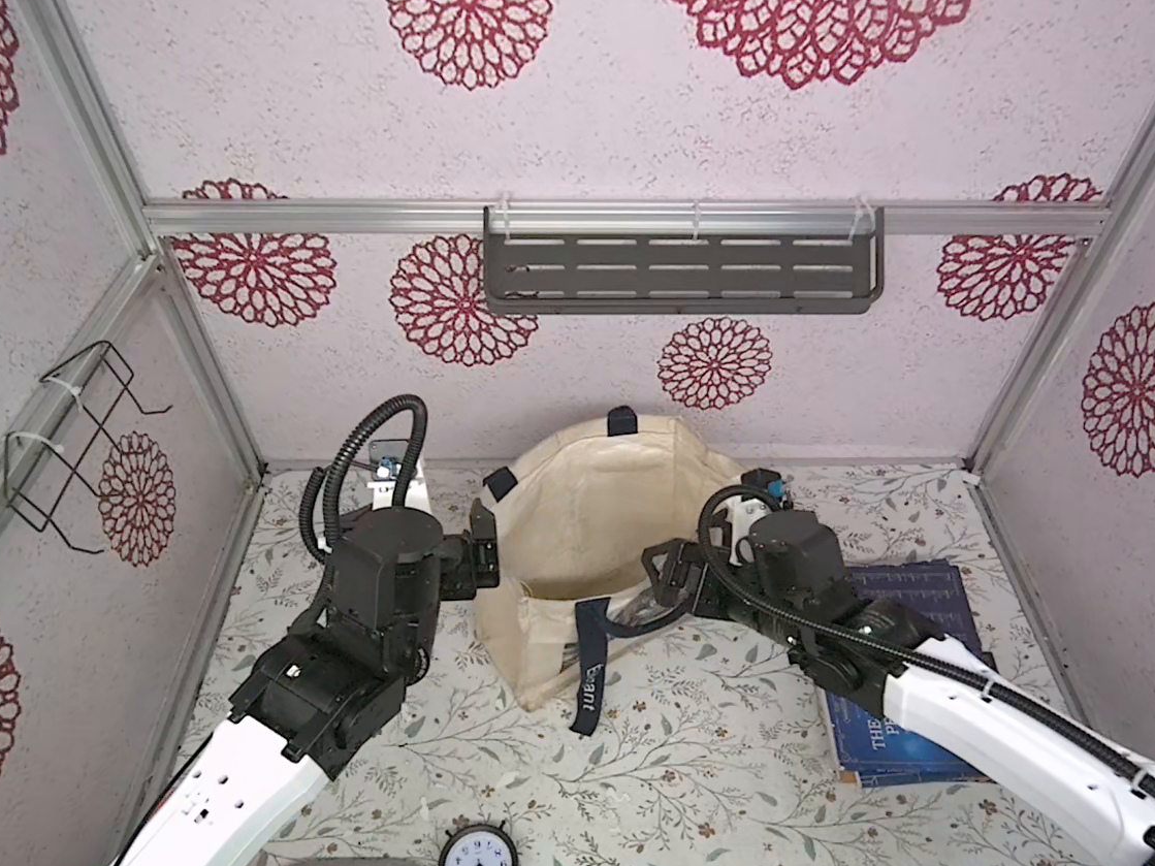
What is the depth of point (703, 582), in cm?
70.1
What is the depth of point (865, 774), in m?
0.854
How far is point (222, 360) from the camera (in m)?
1.117
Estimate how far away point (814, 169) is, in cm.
92.2
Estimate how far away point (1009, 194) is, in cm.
94.9
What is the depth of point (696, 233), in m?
0.951
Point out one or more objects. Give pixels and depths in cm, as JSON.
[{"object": "black analog alarm clock", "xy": [478, 863], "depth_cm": 81.7}]
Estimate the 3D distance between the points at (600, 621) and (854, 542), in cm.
52.7
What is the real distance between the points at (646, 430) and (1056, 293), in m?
0.597
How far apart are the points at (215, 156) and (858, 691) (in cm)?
91.0
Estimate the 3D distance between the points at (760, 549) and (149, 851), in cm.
45.7
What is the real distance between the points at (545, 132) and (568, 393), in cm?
38.7
